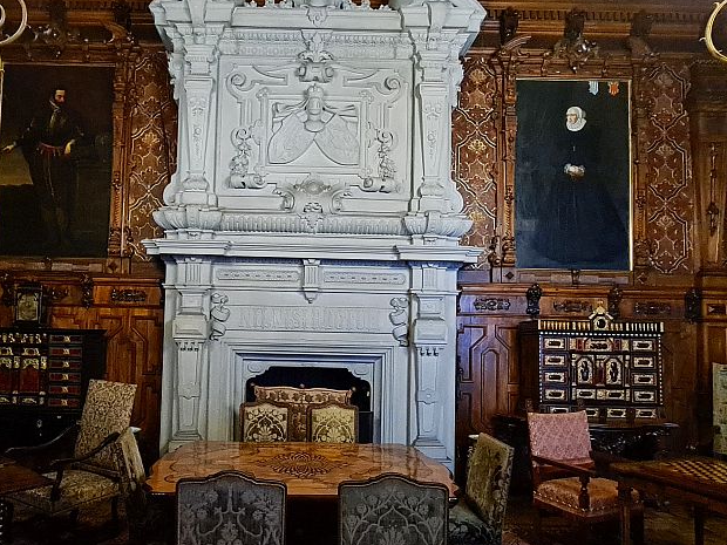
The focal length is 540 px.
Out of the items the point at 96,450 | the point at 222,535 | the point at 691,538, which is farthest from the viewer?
the point at 691,538

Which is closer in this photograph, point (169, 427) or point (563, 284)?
point (169, 427)

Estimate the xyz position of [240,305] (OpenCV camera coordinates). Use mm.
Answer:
(-1211, 328, 5146)

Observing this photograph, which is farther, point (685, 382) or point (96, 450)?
point (685, 382)

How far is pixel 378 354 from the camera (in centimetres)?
528

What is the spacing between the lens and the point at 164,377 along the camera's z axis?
16.4ft

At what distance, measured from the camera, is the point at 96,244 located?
18.6ft

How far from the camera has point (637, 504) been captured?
3.81 meters

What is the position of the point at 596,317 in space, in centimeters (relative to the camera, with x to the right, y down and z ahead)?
(226, 46, 564)

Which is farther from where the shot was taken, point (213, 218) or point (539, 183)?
point (539, 183)

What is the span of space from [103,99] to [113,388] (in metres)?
3.47

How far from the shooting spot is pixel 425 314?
17.3ft

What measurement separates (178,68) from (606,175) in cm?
471

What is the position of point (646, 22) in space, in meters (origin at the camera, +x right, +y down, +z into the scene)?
(2.99, -2.66, 6.41)

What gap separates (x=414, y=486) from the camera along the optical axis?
2057 mm

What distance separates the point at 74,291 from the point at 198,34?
2980 millimetres

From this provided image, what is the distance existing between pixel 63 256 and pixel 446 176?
416cm

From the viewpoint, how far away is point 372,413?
5.15 meters

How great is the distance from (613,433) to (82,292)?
555cm

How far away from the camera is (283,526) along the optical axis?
6.52ft

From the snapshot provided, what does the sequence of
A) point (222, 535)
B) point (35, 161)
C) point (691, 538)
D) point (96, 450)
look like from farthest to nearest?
point (35, 161), point (691, 538), point (96, 450), point (222, 535)

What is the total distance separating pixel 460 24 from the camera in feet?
18.7

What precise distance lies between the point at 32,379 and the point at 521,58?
6246mm
